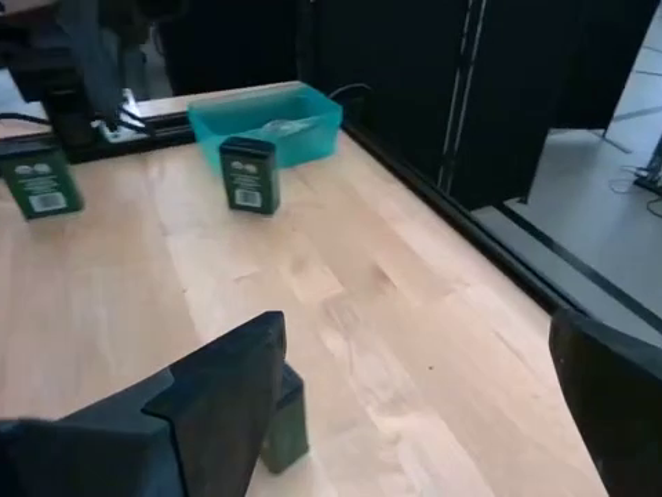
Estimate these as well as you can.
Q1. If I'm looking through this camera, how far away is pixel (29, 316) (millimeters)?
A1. 416 mm.

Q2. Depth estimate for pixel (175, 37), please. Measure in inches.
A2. 53.2 in.

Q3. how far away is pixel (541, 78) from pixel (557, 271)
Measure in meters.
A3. 0.746 m.

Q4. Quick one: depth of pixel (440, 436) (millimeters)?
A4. 319 mm.

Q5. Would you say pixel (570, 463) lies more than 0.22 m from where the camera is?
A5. Yep.

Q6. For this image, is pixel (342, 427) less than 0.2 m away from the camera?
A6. Nope.

